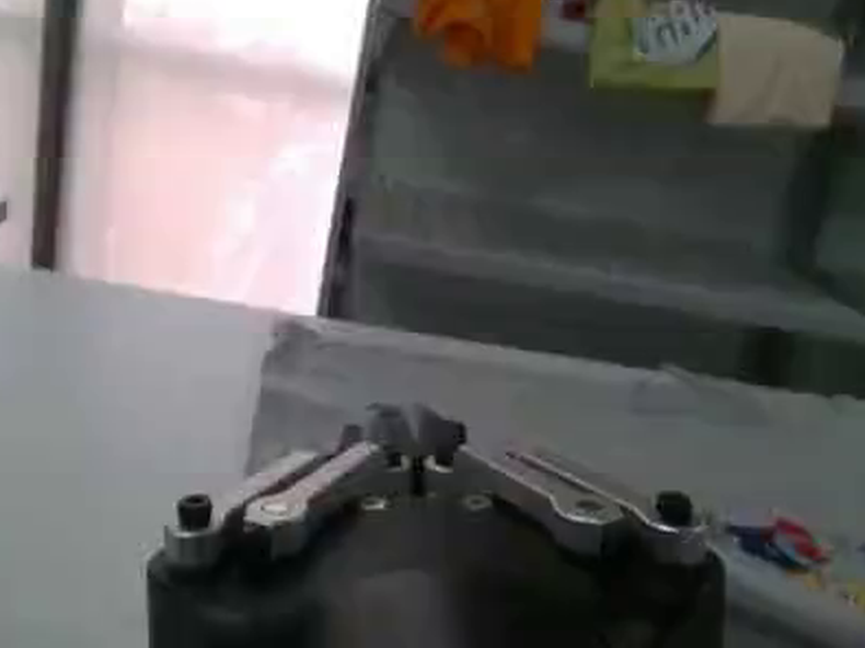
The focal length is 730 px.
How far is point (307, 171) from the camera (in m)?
1.669
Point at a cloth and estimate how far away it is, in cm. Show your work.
Location: (480, 3)
Edges: (416, 3), (542, 19)
Size in the image = sqrt((542 - 416)^2 + (19 - 3)^2) = 127 px
True size ≈ 18.3 cm
Depth = focal length * true size / size in the image = 730 * 18.3 / 127 = 105.2 cm
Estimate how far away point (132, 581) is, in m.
0.292
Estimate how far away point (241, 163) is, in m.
1.680
